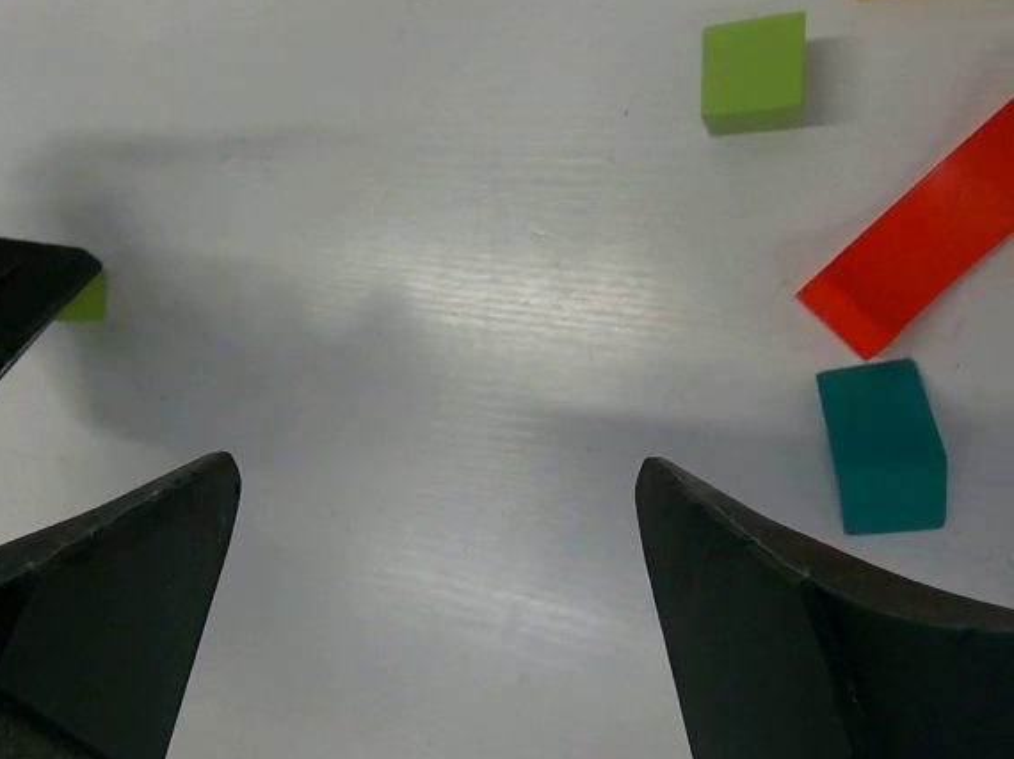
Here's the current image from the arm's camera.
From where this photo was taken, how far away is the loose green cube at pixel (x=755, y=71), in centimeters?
It's roughly 18.6 centimeters from the lens.
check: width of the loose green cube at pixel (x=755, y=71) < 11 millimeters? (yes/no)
No.
